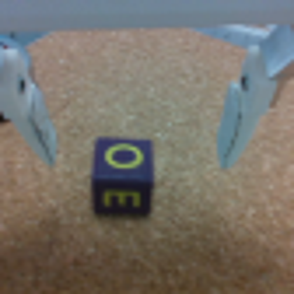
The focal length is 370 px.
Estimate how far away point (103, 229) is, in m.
0.225
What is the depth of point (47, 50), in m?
0.357
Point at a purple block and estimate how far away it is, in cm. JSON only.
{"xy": [124, 176], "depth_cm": 21.1}
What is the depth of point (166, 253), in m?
0.217
